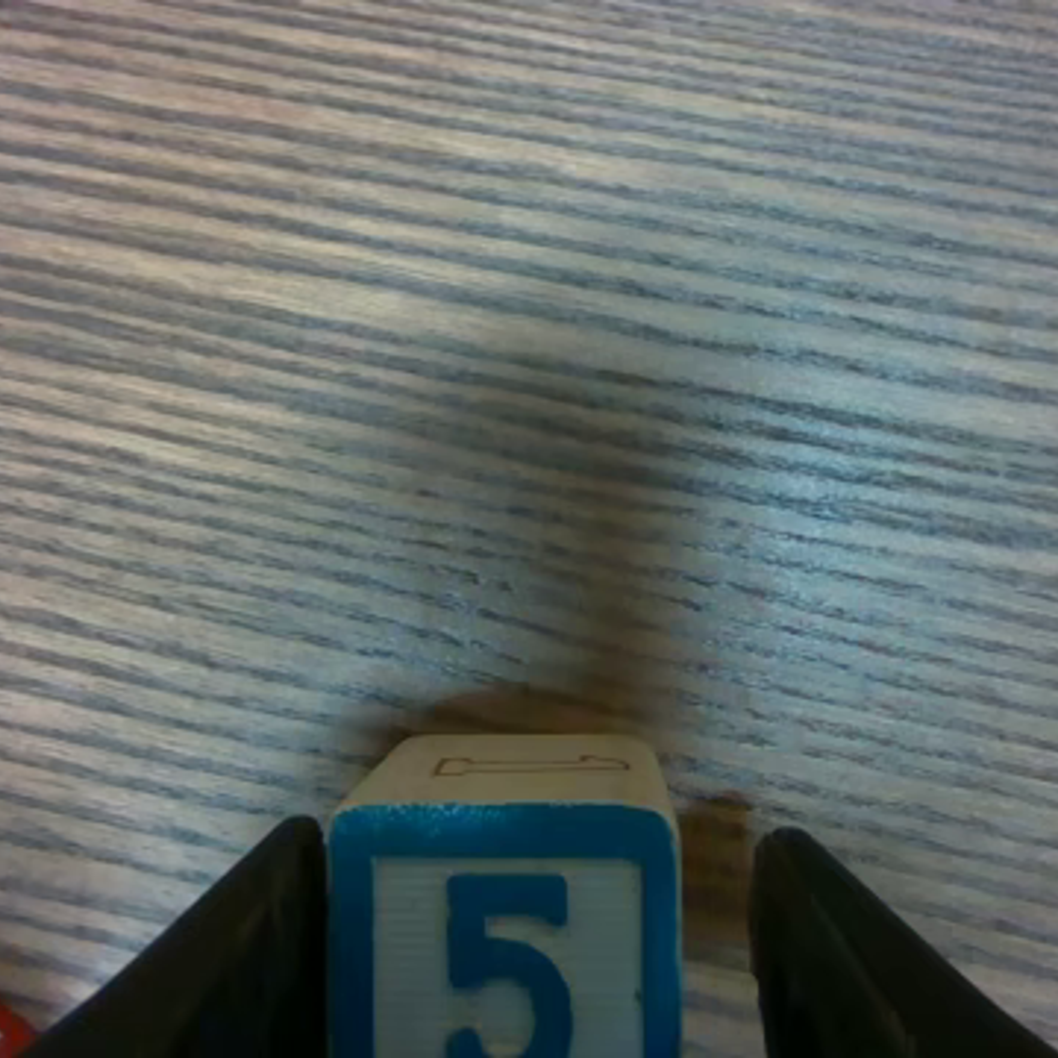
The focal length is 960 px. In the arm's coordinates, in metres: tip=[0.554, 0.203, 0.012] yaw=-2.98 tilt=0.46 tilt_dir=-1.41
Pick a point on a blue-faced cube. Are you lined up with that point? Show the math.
Blue-faced cube: pixel (501, 836)
Going straight down, the gripper lands at: (565, 874)
Error right in the image: about -0.005 m
Error up in the image: about 0.009 m
Image right, in the arm's axes = (cos(yaw), sin(yaw)) = (cos(-2.98), sin(-2.98)) = (-0.987, -0.161)
Image up, in the arm's axes = (-sin(yaw), cos(yaw)) = (0.161, -0.987)
Move = error right * image right + error up * image up = -0.005 * (-0.987, -0.161) + 0.009 * (0.161, -0.987) = (0.006, -0.008) m
Goal = tip + move = (0.554, 0.203) + (0.006, -0.008) = (0.560, 0.195) m
Distance to move = sqrt(0.006^2 + (-0.008)^2) = 0.010 m
Lined up (within 0.02 m)? 0.010 < 0.02, so yes
